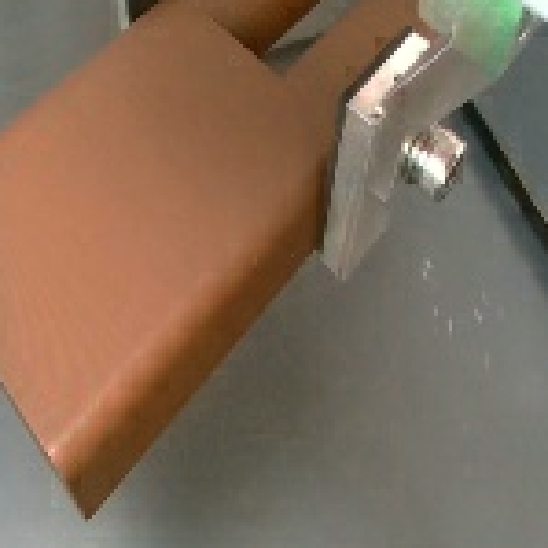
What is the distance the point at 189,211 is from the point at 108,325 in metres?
0.024

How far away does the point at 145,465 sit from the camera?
209 millimetres

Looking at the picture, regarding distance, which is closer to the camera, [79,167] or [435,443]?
[79,167]

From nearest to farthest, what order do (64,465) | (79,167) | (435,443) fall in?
(64,465) → (79,167) → (435,443)

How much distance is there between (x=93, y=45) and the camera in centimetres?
26.2

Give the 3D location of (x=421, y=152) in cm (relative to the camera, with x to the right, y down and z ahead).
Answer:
(2.9, -1.8, 11.6)

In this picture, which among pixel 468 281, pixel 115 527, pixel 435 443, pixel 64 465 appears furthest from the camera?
pixel 468 281

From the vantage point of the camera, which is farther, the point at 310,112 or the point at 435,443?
the point at 435,443

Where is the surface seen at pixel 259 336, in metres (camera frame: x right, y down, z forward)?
(-0.006, 0.019, 0.234)

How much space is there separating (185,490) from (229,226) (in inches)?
4.51

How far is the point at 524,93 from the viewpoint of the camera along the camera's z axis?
0.269m

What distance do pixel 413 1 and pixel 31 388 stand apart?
0.116 metres

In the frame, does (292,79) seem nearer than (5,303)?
No

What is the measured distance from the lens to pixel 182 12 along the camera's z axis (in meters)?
0.143

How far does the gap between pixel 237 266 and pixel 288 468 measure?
0.114 meters

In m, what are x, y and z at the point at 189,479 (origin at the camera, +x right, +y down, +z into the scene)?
(-0.031, 0.056, 0.208)

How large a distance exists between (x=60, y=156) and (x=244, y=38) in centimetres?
5.8

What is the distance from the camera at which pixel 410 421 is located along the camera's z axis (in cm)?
22.4

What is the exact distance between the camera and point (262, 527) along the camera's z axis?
0.204 metres

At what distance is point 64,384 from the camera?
0.328 feet

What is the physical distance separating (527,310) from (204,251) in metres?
0.180

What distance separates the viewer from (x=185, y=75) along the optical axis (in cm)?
13.3

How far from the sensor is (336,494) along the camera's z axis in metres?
0.211
